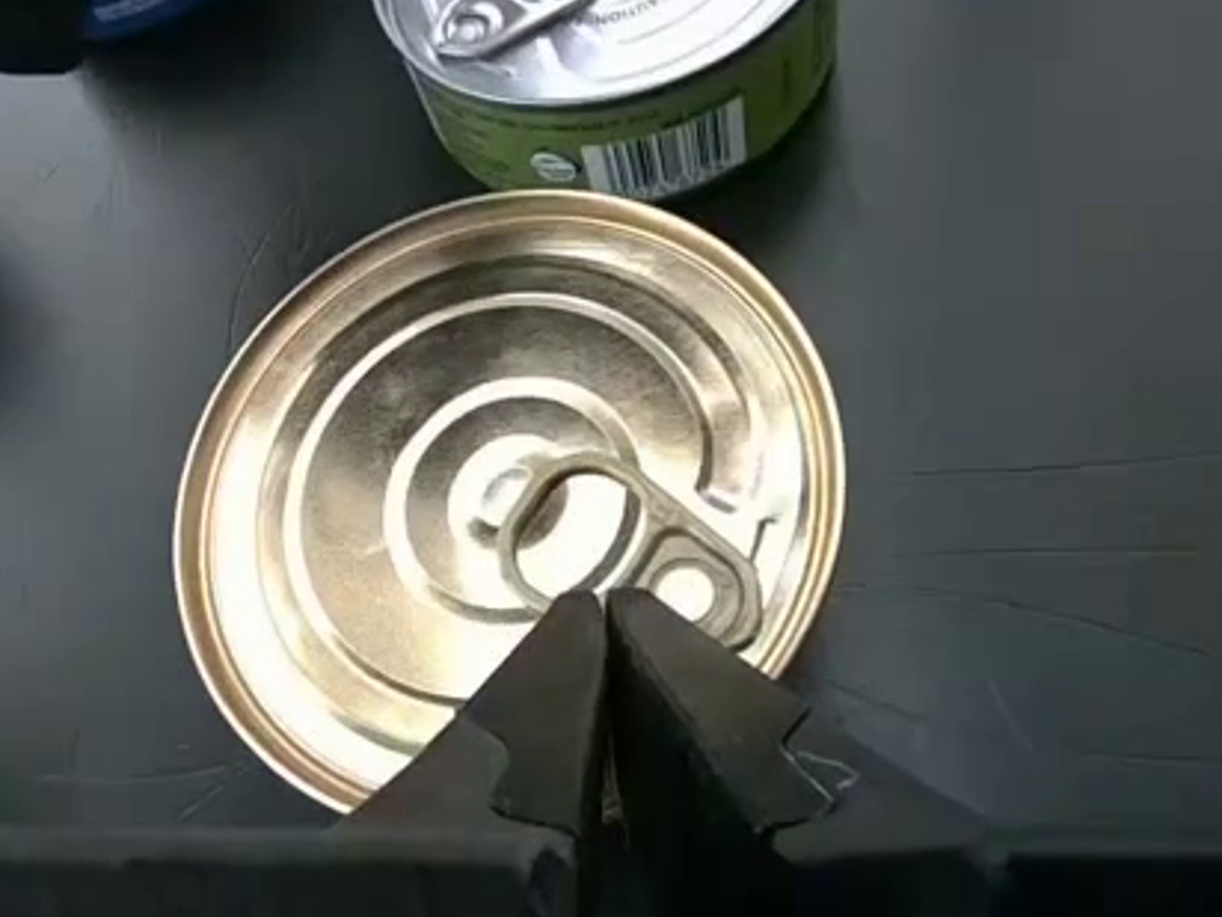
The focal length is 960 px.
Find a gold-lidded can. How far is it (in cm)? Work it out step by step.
Pixel: (520, 419)
Edges: (177, 575), (822, 372)
Size in the image = sqrt((822 - 177)**2 + (575 - 372)**2) = 676 px
Physical size ~ 8.5 cm
Distance = focal length * physical size / size in the image = 960 * 8.5 / 676 = 12.1 cm
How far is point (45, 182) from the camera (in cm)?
22.5
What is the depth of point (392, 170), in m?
0.20
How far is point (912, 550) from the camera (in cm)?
14.6
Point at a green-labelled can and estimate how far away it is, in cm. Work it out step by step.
Pixel: (612, 43)
Edges: (407, 59), (831, 59)
Size in the image = 831 - 407 = 424 px
Physical size ~ 7.5 cm
Distance = focal length * physical size / size in the image = 960 * 7.5 / 424 = 17.0 cm
